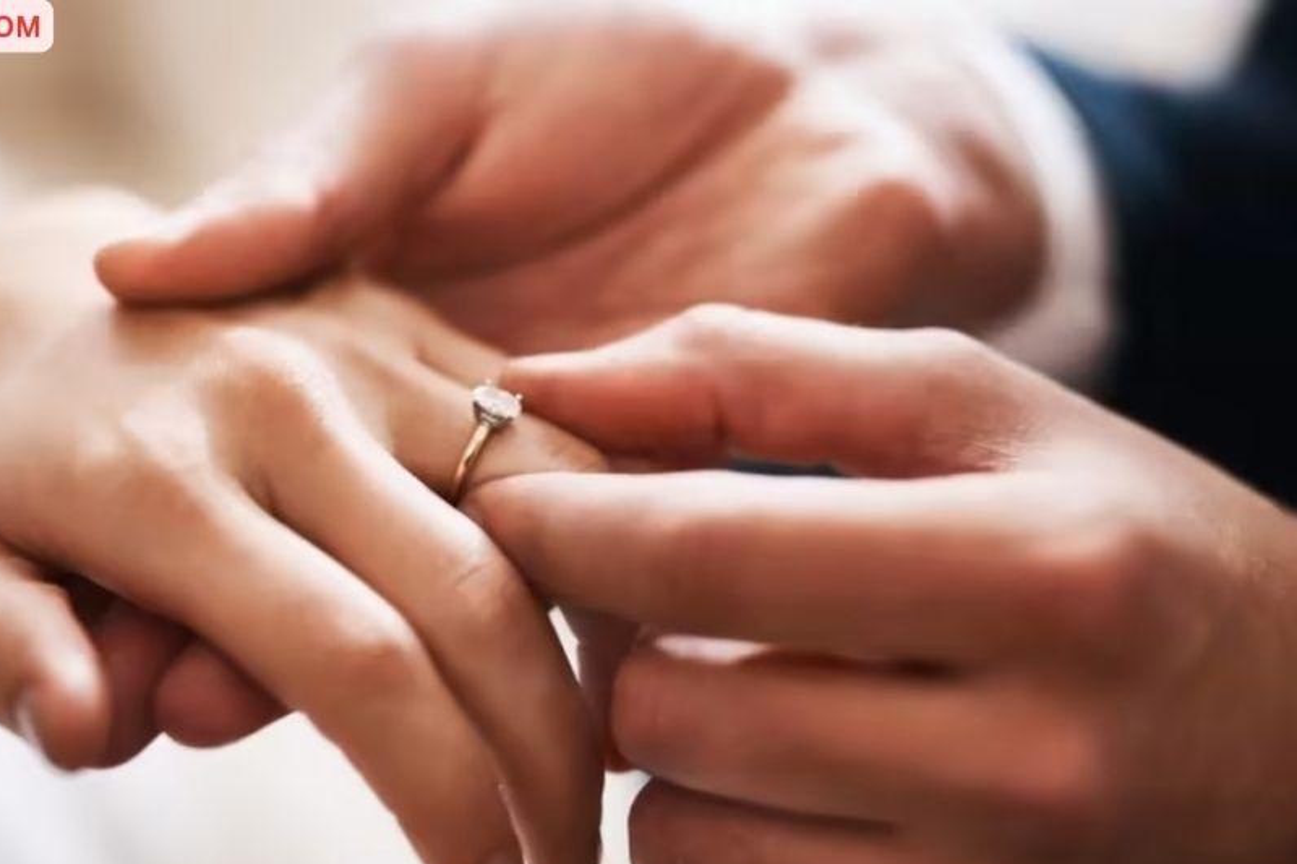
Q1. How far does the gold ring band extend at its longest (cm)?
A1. 1.9

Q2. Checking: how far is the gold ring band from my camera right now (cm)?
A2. 35.7

